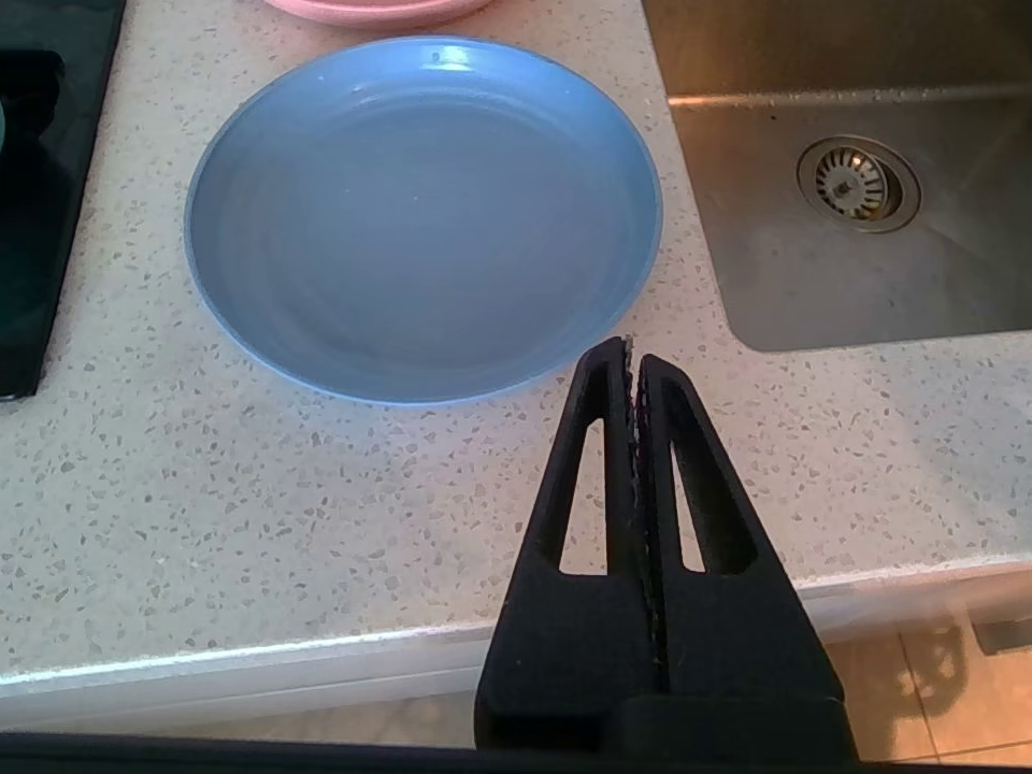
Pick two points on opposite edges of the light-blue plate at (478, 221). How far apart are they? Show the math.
Physical size ~ 19.2 cm
Endpoints: (184, 221), (661, 221)
Size in pixels = 661 - 184 = 477 px
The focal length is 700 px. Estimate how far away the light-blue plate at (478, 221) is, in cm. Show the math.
Distance = focal length * physical size / size in pixels = 700 * 19.2 / 477 = 28.2 cm
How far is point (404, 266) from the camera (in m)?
0.296
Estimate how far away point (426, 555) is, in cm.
24.6
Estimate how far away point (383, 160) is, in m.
0.321
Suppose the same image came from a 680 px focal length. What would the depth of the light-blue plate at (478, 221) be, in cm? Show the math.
Distance = focal length * physical size / size in pixels = 680 * 19.2 / 477 = 27.4 cm
